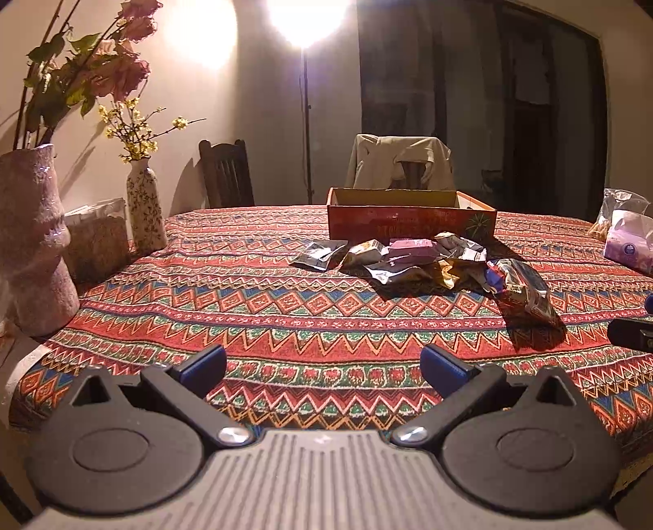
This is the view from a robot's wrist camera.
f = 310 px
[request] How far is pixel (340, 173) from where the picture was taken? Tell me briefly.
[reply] Relative to the camera, pixel (340, 173) sits at a depth of 1.96 metres.
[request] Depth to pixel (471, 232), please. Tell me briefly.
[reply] The camera sees pixel (471, 232) at a depth of 0.52 metres.
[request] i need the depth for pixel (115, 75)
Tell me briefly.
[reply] Pixel (115, 75) is at a depth of 0.23 metres.
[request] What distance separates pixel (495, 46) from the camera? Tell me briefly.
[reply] The camera is separated from pixel (495, 46) by 1.59 metres.
